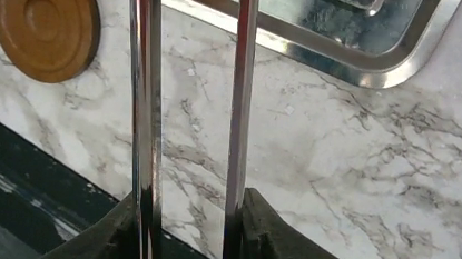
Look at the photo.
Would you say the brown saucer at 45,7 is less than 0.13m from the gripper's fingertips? no
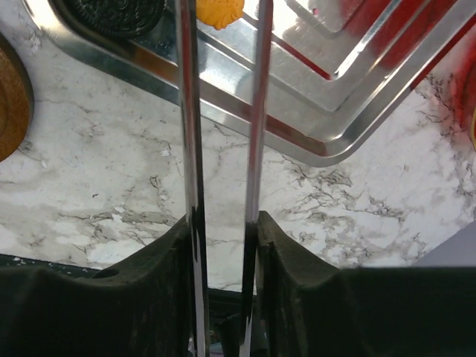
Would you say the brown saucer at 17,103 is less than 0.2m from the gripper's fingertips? yes
